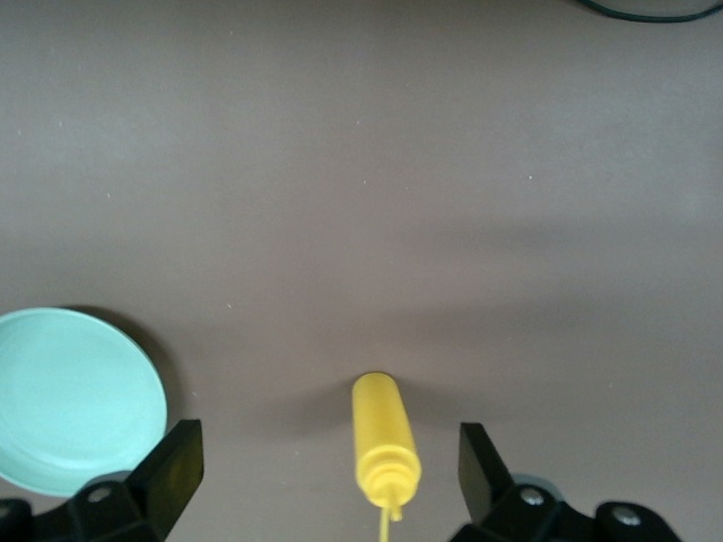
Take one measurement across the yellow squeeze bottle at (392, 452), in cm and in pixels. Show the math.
True size ≈ 4.7 cm
Endpoints: (356, 463), (415, 446)
Size in the image = √((415 - 356)² + (463 - 446)²) = 61 px
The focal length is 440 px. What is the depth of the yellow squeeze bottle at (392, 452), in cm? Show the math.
Distance = focal length · true size / size in the image = 440 · 4.7 / 61 = 33.9 cm
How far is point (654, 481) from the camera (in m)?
0.505
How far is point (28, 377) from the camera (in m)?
0.432
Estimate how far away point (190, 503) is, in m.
0.481
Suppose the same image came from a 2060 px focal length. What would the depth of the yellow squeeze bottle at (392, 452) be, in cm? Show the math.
Distance = focal length · true size / size in the image = 2060 · 4.7 / 61 = 158.7 cm
